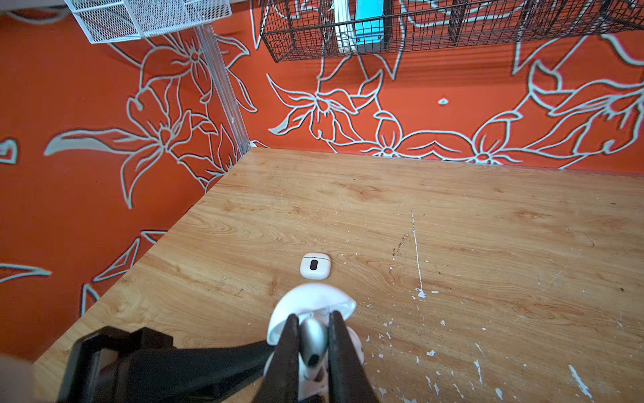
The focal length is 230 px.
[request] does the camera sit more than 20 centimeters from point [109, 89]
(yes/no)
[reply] Yes
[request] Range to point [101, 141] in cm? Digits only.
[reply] 45.8
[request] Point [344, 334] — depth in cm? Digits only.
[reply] 7.8
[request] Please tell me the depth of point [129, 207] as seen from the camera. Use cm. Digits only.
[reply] 51.8
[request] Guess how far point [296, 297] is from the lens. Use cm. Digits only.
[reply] 11.0
